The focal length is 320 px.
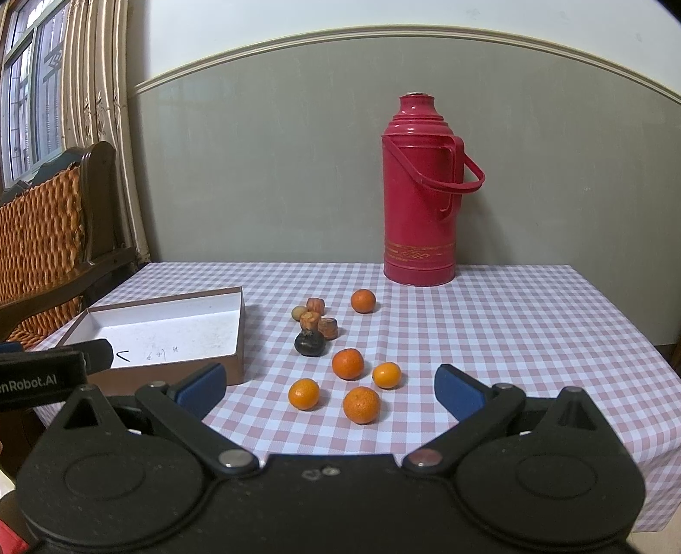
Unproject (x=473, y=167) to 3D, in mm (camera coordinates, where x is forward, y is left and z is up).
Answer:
(563, -258, 213)

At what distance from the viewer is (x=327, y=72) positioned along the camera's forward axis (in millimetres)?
631

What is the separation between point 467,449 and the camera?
0.058m

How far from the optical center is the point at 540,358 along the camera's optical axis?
37.4cm

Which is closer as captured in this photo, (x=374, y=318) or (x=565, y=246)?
(x=374, y=318)

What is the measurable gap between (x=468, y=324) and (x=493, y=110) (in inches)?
19.01

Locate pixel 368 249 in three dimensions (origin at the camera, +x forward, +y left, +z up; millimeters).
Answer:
(767, -67, 65)

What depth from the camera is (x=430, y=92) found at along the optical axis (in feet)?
1.991

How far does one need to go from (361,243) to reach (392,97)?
0.352 meters

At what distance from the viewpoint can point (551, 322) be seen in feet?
1.490

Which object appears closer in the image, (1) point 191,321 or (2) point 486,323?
(2) point 486,323

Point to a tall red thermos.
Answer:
(419,191)

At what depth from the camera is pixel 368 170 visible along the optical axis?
69.9cm

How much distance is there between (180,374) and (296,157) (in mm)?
554

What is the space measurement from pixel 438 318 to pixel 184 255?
0.739m

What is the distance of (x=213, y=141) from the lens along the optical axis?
2.412ft

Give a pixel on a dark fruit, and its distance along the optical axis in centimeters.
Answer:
[310,343], 42.3 centimeters

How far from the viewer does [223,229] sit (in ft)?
2.692

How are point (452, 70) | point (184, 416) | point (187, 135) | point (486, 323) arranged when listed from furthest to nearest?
point (187, 135), point (452, 70), point (486, 323), point (184, 416)
